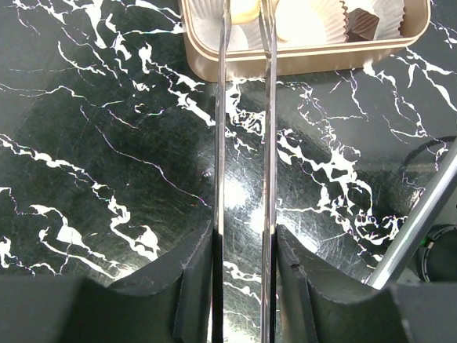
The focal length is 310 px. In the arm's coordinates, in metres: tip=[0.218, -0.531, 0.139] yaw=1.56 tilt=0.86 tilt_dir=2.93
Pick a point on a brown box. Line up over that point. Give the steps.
Brown box: pixel (296, 60)
Spot straight below the gripper: (216, 208)
Gap right in the picture: about 0.055 m
Gap up in the picture: about 0.117 m
Picture right, in the arm's axes = (cos(yaw), sin(yaw)) = (cos(1.56), sin(1.56)) = (0.011, 1.000)
Picture up, in the arm's axes = (-sin(yaw), cos(yaw)) = (-1.000, 0.011)
Move = gap right * picture right + gap up * picture up = 0.055 * (0.011, 1.000) + 0.117 * (-1.000, 0.011) = (-0.116, 0.056) m
Target = tip + move = (0.218, -0.531) + (-0.116, 0.056) = (0.102, -0.475) m
Distance to move = sqrt((-0.116)^2 + 0.056^2) = 0.129 m
Lined up already (within 0.02 m)? 0.129 >= 0.02, so no
